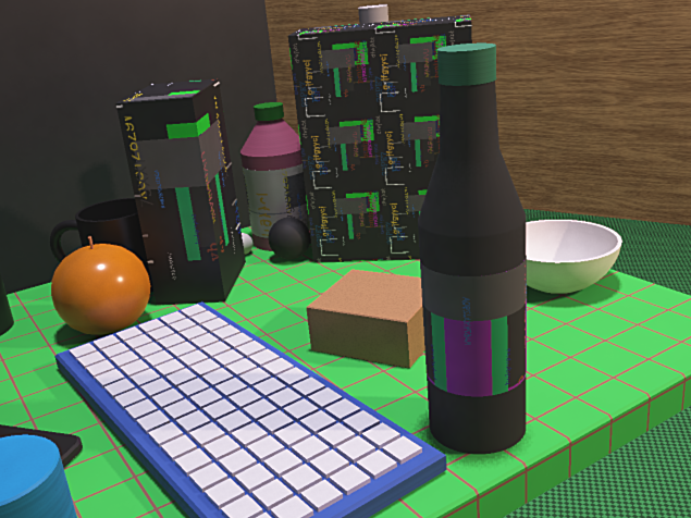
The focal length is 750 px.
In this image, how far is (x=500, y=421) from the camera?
1.442 ft

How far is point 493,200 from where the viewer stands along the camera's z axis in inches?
15.59

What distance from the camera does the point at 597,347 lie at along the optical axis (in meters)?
0.549

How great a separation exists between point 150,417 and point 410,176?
34.0 centimetres

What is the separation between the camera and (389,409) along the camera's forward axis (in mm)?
499

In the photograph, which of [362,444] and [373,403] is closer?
[362,444]

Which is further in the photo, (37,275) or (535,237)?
(37,275)

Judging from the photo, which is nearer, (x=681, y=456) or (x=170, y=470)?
(x=170, y=470)

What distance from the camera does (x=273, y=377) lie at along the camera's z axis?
0.524m

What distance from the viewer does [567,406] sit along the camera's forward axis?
48.4 cm

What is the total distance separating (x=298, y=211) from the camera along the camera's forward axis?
784 millimetres

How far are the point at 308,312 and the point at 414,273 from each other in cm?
16.6

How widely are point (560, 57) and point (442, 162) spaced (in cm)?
258.4

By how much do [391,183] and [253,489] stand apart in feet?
1.216

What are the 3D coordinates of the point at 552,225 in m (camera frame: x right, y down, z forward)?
(0.189, -0.030, 0.689)

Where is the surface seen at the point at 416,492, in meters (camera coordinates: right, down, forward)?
(0.039, 0.130, 0.420)

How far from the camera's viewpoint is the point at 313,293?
0.685 metres
